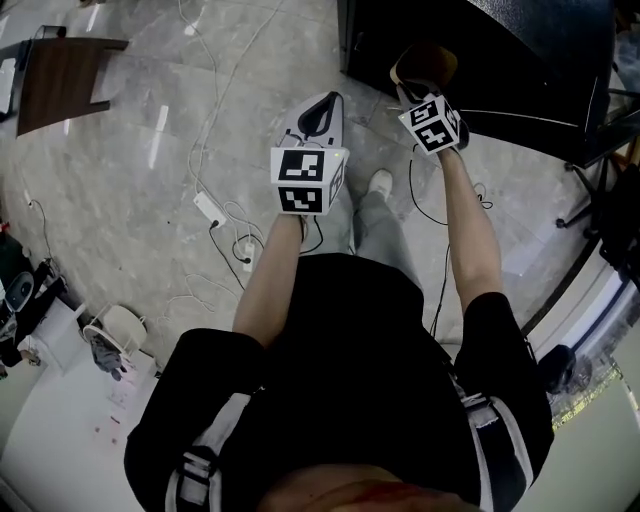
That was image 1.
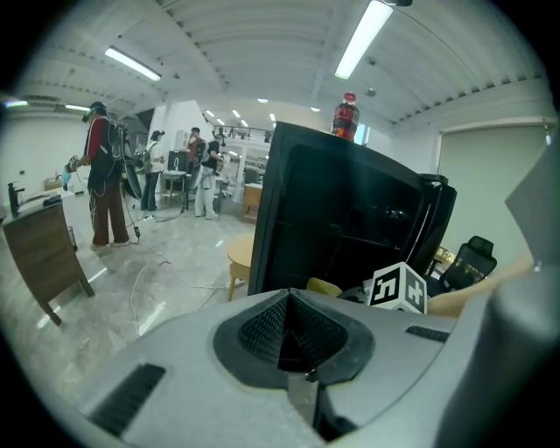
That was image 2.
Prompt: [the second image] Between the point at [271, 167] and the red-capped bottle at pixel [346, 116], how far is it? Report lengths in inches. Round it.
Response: 8in.

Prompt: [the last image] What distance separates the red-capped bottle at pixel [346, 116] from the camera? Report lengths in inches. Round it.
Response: 9in.

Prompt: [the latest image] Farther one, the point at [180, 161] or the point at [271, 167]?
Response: The point at [180, 161].

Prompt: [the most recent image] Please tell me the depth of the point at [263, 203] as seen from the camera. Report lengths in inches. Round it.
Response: 9in.

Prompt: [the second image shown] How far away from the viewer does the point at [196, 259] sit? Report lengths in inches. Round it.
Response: 51in.

